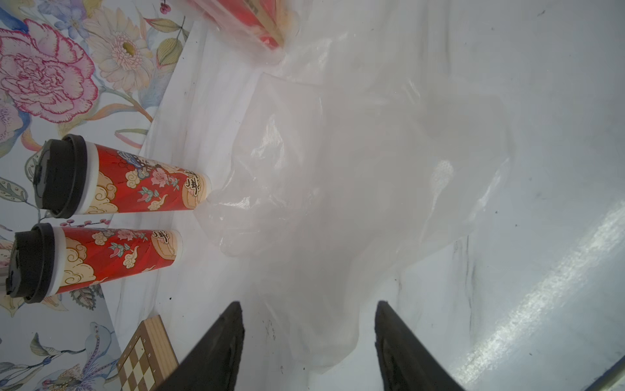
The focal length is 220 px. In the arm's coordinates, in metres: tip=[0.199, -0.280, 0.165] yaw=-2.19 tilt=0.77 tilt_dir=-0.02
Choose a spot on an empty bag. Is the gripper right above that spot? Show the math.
Empty bag: pixel (355, 186)
Going straight down, the gripper lands at: (381, 262)
Error right in the image ≈ -0.024 m
Error up in the image ≈ 0.077 m
Image right, in the arm's axes = (cos(yaw), sin(yaw)) = (cos(-2.19), sin(-2.19)) = (-0.580, -0.814)
Image up, in the arm's axes = (-sin(yaw), cos(yaw)) = (0.814, -0.580)
Move = error right * image right + error up * image up = -0.024 * (-0.580, -0.814) + 0.077 * (0.814, -0.580) = (0.077, -0.025) m
New position = tip + move = (0.199, -0.280) + (0.077, -0.025) = (0.276, -0.305) m
Distance to move = sqrt(0.077^2 + (-0.025)^2) = 0.081 m
Lined up (within 0.02 m)? 0.081 >= 0.02, so no
